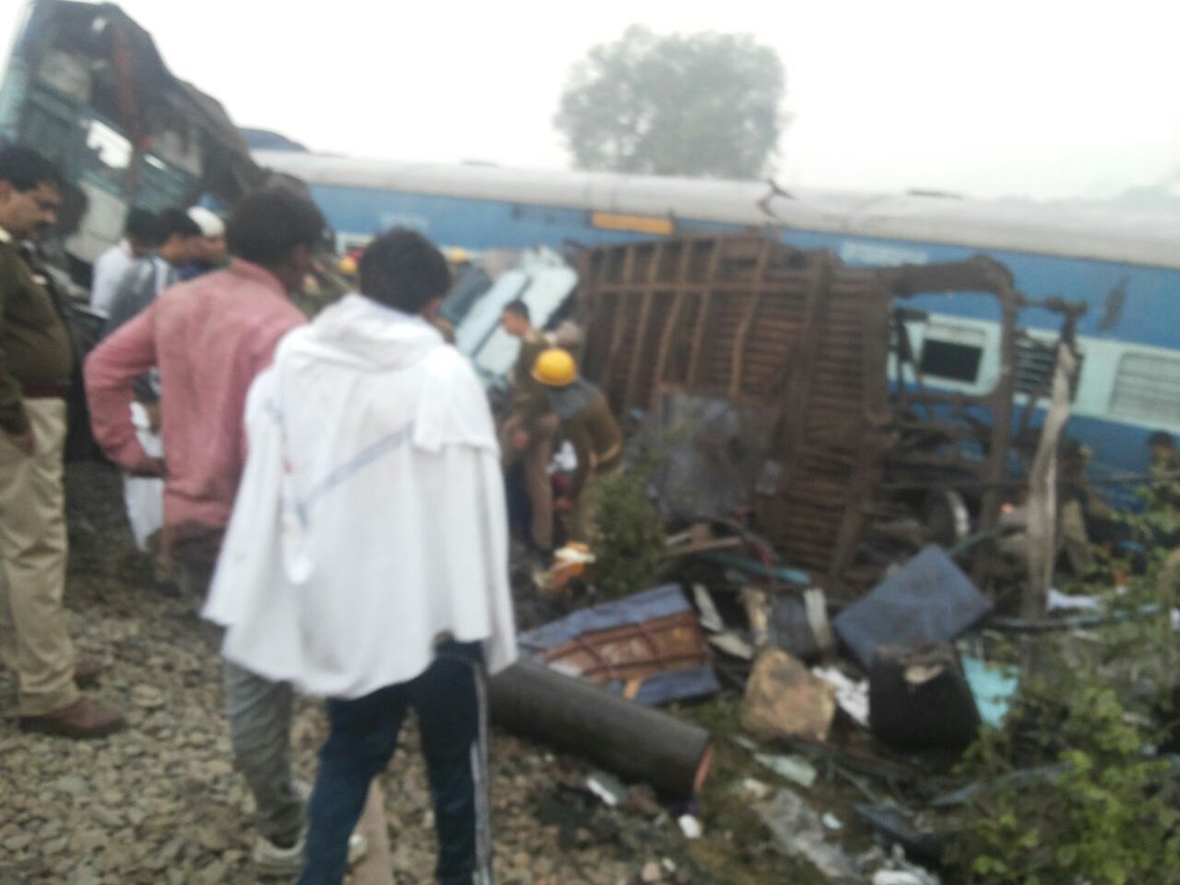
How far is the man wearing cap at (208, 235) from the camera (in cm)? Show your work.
Edge pixels: (197, 204), (188, 280)
Real size ≈ 38.6 cm
Size in pixels = sqrt((197 - 188)^2 + (280 - 204)^2) = 77 px
Focal length ≈ 880 px
Depth = focal length * real size / size in pixels = 880 * 38.6 / 77 = 441.1 cm
